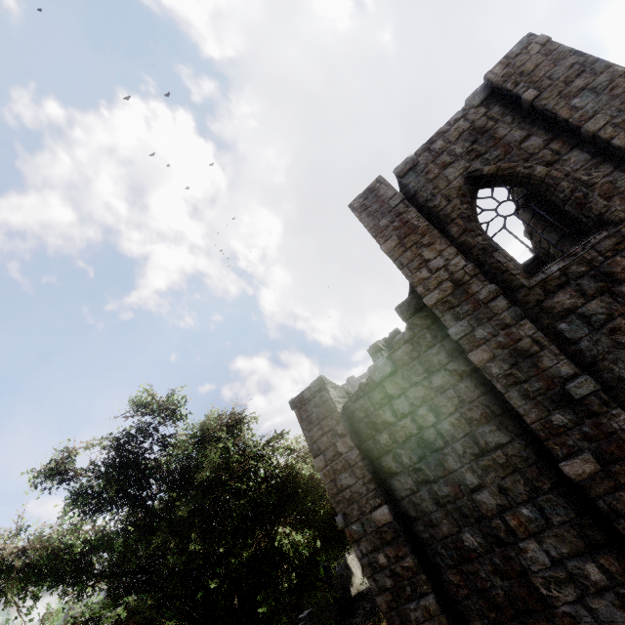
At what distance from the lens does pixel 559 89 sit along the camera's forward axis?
23.1 ft

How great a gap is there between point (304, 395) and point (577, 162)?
8.48 metres

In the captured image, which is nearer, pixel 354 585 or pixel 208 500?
pixel 208 500

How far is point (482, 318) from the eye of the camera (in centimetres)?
671

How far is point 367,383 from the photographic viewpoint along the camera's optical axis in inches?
321

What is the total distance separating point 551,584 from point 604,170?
314 inches

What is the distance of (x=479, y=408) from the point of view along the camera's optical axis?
6.64m

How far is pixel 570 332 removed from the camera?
6.08m

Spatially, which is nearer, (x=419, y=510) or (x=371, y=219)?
(x=419, y=510)

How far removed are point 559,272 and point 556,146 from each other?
3.03 meters

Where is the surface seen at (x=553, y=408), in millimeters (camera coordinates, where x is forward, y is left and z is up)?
(5699, -4390, -1754)

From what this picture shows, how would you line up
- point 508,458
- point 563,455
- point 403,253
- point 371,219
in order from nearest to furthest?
point 563,455
point 508,458
point 403,253
point 371,219

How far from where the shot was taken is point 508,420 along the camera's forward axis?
20.7 ft

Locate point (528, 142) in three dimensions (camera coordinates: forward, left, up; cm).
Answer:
(743, -514, 405)

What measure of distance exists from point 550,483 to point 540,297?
357 cm

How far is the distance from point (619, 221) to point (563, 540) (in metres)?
6.06

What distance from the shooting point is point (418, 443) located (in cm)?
715

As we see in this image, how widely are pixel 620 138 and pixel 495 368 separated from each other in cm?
516

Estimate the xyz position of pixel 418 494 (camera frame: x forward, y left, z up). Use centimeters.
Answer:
(693, -235, -404)

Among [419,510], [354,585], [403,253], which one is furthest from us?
[354,585]

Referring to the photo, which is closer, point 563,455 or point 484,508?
point 563,455

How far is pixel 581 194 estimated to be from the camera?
6.61m

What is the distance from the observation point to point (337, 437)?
26.3ft
